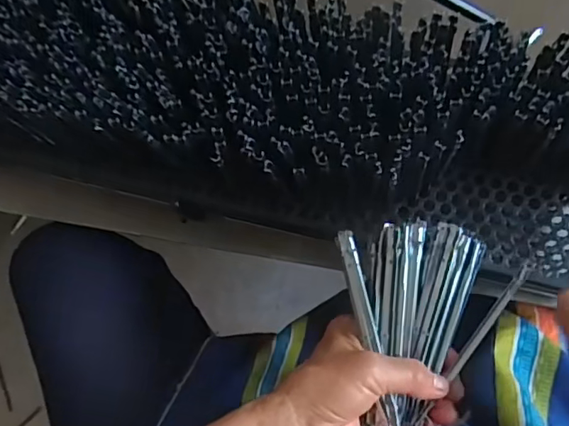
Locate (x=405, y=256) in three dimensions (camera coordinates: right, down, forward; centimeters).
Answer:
(7.7, 2.9, 33.5)

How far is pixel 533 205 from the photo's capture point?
37.8 centimetres

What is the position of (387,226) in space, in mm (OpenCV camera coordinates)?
(66, 10, 342)

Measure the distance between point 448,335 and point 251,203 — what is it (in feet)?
0.56

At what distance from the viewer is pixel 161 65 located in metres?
0.35

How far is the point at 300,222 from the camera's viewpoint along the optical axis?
0.41 meters

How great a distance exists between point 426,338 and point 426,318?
1.3cm

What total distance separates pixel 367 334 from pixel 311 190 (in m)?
0.11

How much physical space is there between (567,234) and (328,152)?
0.19 m

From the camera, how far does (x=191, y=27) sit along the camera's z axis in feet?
1.16

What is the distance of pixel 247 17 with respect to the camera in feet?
1.14

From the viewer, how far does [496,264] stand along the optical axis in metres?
0.37

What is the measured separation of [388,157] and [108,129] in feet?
0.58

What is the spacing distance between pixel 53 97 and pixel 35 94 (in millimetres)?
13

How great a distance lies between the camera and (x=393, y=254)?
341mm

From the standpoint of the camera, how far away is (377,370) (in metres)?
0.31

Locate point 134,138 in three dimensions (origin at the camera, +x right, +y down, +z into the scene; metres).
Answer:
(-0.093, -0.044, 0.355)

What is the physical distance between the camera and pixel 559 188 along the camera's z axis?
0.38 metres
